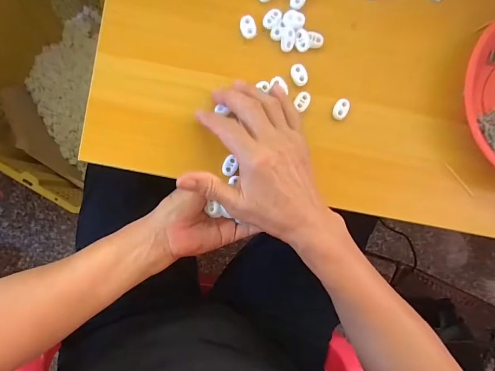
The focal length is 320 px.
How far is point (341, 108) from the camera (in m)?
0.345
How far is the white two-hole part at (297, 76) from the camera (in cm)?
34.1
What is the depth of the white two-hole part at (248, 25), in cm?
33.6
